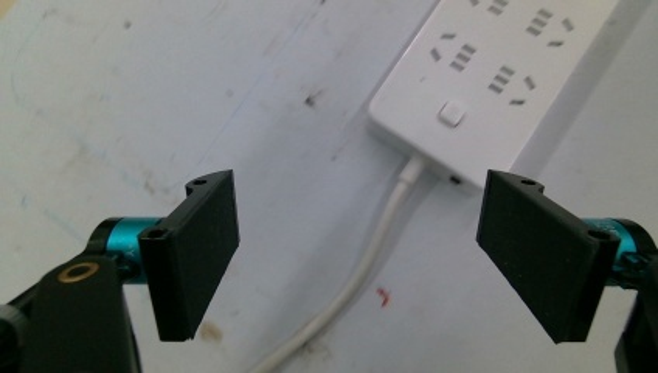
Seen from the camera, the spot at column 517, row 333 lies at a depth of 20.1cm.
Looking through the camera, the spot at column 110, row 106 is about 24.7cm away.
The distance of the spot at column 613, row 45 from the spot at column 547, row 174 is about 9.8cm.
The distance from the camera to the spot at column 604, row 114 is 21.4cm.
